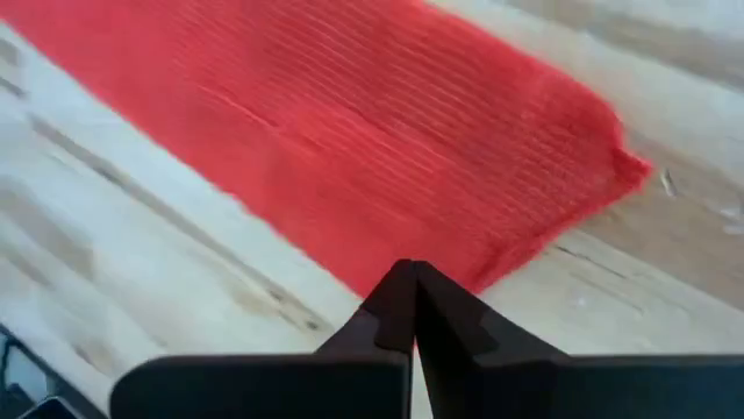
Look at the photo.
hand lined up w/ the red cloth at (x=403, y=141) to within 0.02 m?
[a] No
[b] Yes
a
